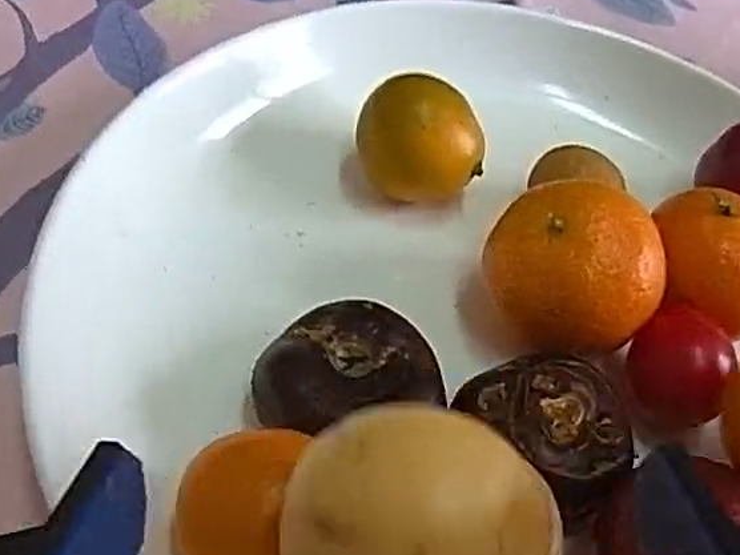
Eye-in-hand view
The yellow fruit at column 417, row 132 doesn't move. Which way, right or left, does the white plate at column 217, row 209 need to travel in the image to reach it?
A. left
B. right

B.

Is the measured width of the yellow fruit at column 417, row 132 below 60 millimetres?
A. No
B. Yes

B.

